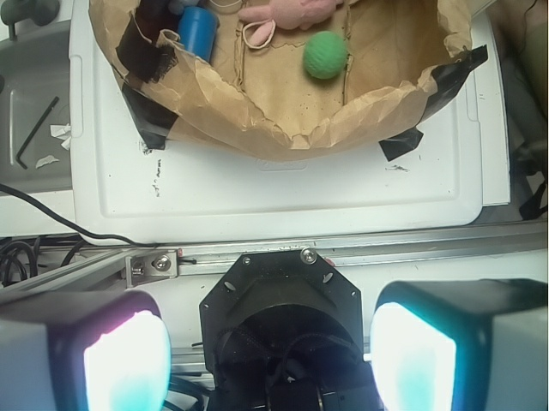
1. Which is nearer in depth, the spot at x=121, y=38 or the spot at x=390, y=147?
the spot at x=121, y=38
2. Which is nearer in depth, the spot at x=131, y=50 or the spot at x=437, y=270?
the spot at x=131, y=50
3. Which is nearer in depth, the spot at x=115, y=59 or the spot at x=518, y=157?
the spot at x=115, y=59
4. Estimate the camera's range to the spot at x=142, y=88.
16.5 centimeters
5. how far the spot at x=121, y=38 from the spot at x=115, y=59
1.3 centimeters
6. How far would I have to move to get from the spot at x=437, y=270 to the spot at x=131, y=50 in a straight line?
33.1 centimeters
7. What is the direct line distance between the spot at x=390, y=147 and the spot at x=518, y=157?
15.4 centimeters
